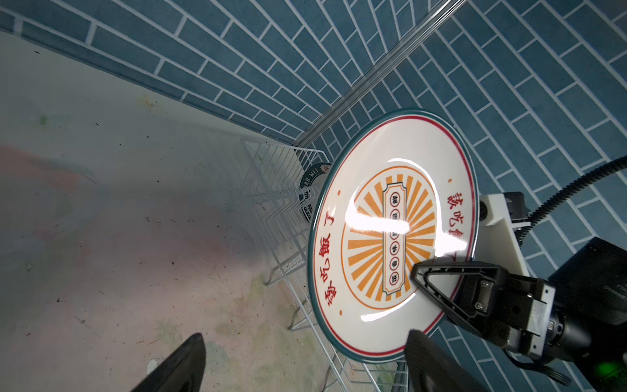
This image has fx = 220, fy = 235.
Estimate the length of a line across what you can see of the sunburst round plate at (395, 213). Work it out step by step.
Real size ≈ 17.8 cm
Opposite edges: (337, 347), (444, 120)
Size in pixels = √((444 − 337)² + (347 − 120)²) = 251 px
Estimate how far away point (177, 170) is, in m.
0.358
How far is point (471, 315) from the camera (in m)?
0.197
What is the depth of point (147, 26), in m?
0.341
